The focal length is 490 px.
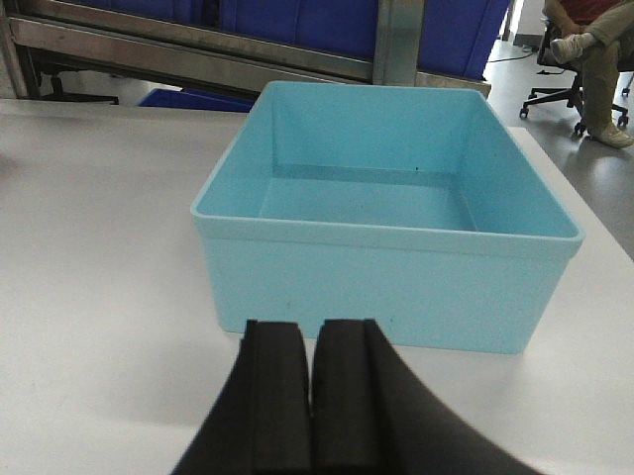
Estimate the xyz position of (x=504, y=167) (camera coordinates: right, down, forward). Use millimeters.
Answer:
(163, -47, 427)

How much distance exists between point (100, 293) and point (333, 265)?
20.5 centimetres

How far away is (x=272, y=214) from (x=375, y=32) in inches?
14.27

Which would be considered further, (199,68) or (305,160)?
(199,68)

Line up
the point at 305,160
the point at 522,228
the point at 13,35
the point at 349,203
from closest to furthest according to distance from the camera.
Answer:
the point at 522,228
the point at 349,203
the point at 305,160
the point at 13,35

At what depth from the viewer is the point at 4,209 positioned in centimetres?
50.6

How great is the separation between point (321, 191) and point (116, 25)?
0.46 meters

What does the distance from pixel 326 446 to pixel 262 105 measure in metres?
0.47

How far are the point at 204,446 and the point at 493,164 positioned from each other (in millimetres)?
434

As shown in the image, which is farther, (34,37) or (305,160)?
(34,37)

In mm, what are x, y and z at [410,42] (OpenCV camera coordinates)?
(134, -257, 703)

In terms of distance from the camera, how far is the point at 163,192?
0.55 meters

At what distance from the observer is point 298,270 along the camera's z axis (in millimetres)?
326

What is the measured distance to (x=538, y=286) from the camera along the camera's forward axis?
1.030 feet

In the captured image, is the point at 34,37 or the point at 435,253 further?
the point at 34,37

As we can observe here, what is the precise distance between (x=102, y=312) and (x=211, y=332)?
0.293 feet

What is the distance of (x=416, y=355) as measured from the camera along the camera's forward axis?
1.153ft

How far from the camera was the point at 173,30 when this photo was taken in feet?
2.50

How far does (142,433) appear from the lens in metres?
0.29

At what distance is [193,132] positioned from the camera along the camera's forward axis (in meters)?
0.70

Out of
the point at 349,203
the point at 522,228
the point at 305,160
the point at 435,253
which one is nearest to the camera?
the point at 435,253

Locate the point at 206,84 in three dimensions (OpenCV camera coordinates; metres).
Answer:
(-0.176, -0.219, 0.783)

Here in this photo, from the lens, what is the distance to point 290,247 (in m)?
0.32
